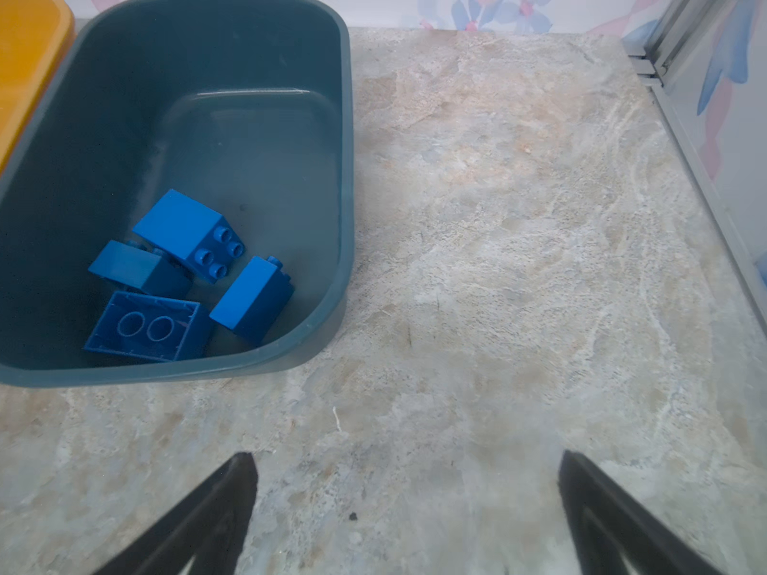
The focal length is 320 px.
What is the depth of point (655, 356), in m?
0.201
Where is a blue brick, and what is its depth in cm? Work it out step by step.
Pixel: (181, 226)
Opposite edges: (176, 257), (209, 209)
Span in the image = sqrt((209 - 176)**2 + (257 - 209)**2) = 58 px
True span ~ 3.1 cm
Depth = focal length * true span / span in the image = 320 * 3.1 / 58 = 17.1 cm
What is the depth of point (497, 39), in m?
0.325
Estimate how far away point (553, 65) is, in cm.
31.2
